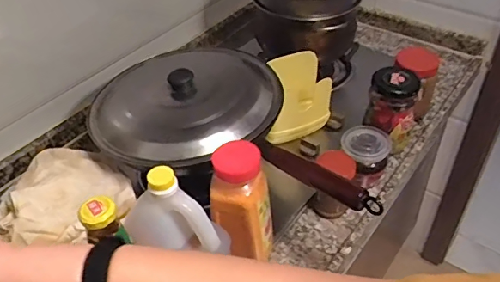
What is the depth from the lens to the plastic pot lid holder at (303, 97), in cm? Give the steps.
Edges: (299, 52), (299, 138)
Real span across the line of sight ≈ 16.3 cm
Span in pixels = 138 - 52 = 86 px
Focal length ≈ 480 px
Distance from the camera = focal length · real span / span in pixels = 480 · 16.3 / 86 = 91.0 cm
